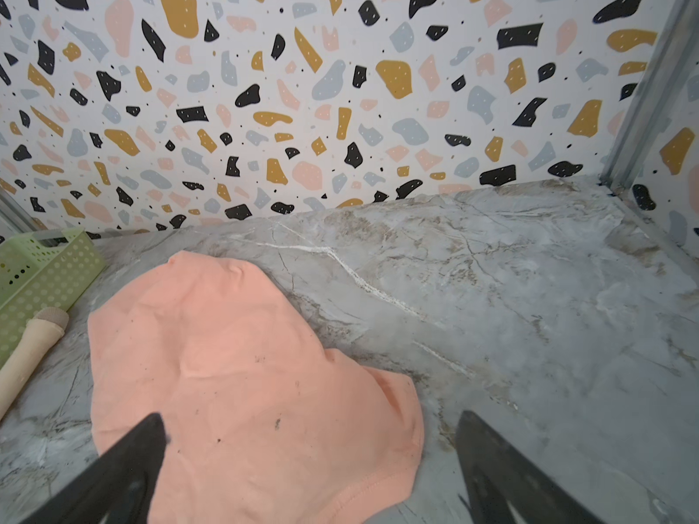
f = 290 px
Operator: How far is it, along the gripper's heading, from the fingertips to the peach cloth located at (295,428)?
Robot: 0.134 meters
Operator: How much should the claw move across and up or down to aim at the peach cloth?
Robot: 0.013 meters left; 0.192 meters down
